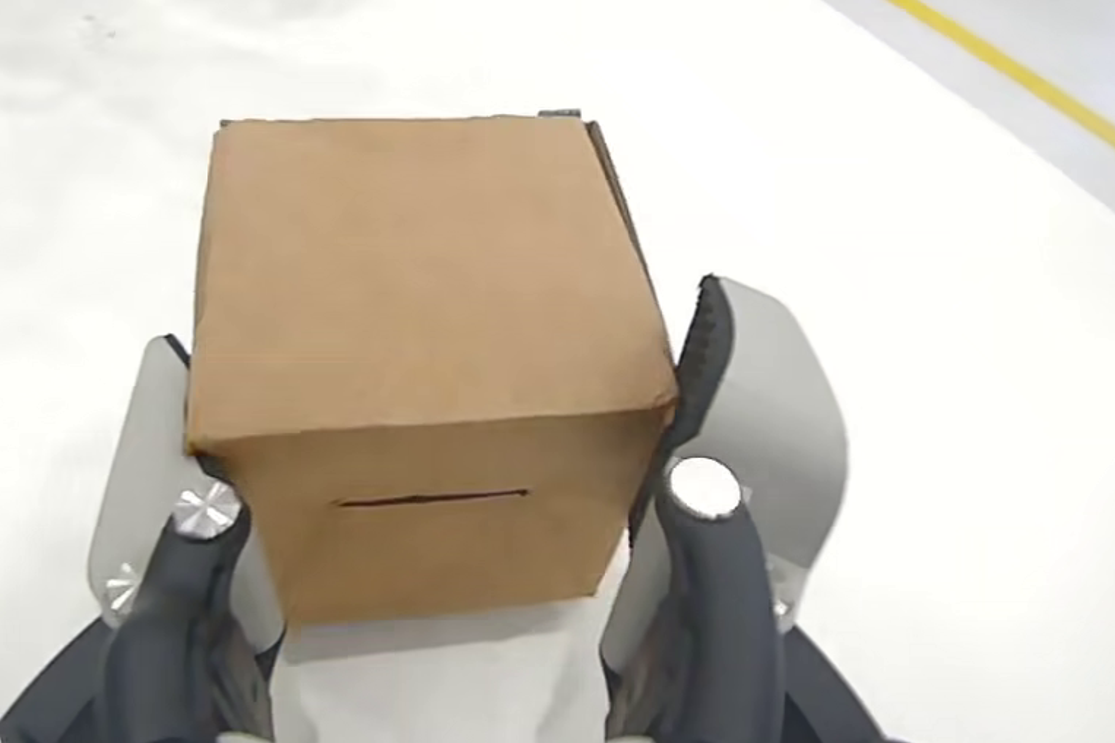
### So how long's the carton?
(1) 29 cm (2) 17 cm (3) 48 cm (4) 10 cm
(4) 10 cm

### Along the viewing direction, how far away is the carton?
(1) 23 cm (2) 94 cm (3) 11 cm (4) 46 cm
(3) 11 cm

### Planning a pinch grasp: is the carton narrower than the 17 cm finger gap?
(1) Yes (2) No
(1) Yes

